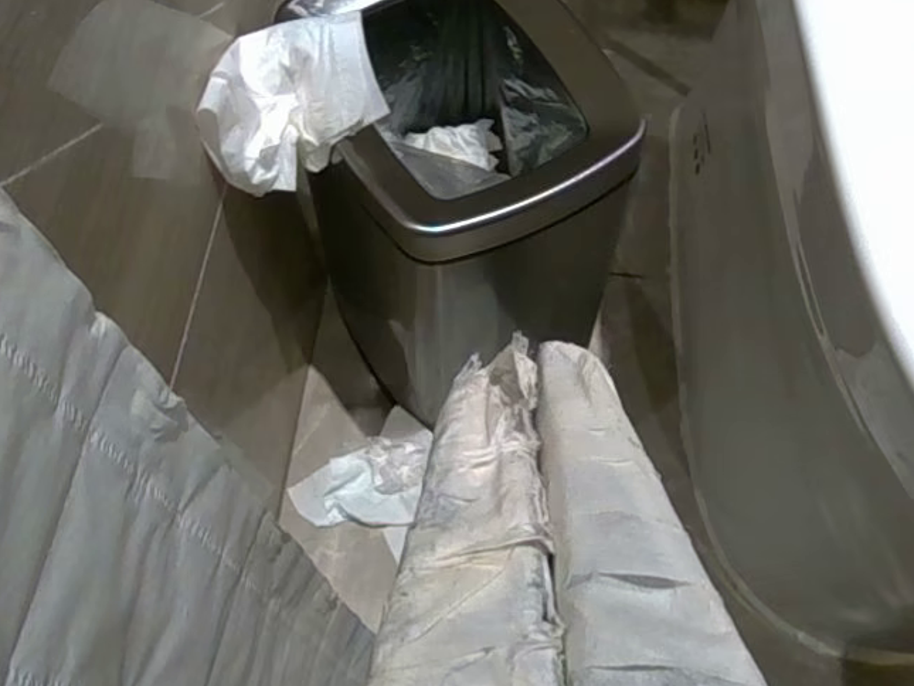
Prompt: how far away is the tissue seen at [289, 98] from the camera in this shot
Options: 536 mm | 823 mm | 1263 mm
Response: 536 mm

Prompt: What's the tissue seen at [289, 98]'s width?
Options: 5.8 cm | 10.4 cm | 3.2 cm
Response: 10.4 cm

